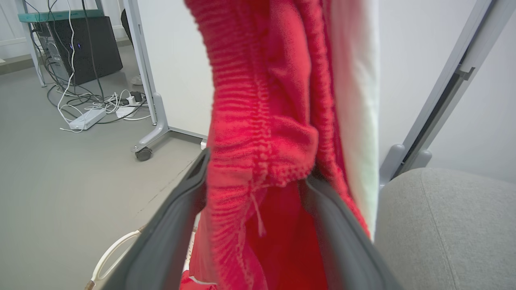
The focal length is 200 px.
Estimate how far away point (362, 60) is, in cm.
7.4
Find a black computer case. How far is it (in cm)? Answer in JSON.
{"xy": [87, 44], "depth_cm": 144.2}
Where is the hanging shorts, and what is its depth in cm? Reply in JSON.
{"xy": [258, 80], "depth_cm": 8.2}
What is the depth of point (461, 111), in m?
0.515
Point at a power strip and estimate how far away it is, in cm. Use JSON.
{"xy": [87, 120], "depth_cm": 103.7}
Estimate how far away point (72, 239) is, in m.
0.555
